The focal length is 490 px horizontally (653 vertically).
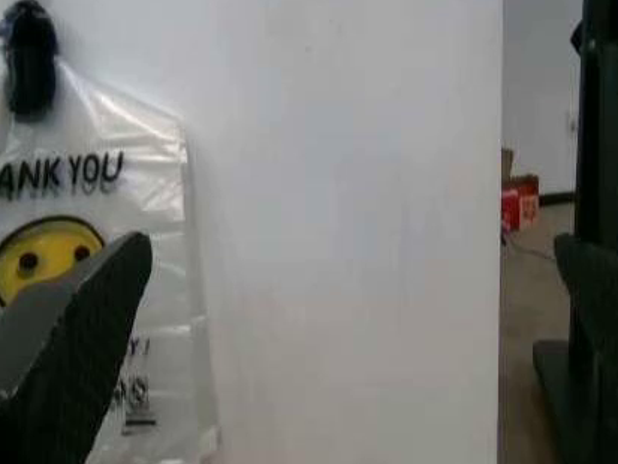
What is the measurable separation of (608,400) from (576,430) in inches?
2.66

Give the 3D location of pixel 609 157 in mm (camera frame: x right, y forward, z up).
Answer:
(521, 847, 96)

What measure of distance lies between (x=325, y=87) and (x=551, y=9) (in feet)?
7.933

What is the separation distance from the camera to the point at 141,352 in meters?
0.533

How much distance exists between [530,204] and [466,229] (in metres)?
2.226

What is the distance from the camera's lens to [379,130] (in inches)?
21.96

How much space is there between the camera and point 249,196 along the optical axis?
55.3cm

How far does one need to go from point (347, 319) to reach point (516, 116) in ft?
7.539

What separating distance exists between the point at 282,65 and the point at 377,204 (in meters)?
0.161

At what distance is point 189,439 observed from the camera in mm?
534

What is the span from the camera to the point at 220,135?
541 millimetres

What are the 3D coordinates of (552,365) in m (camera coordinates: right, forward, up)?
(0.536, 1.072, -0.220)

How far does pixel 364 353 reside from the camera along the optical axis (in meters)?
0.591

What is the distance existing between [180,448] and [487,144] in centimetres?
43.6

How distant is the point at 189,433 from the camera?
53.4cm

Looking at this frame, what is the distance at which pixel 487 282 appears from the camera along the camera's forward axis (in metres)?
0.596

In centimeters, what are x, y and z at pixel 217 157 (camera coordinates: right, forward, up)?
(-10.2, 54.4, 6.2)

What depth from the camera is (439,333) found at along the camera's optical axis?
1.958 ft
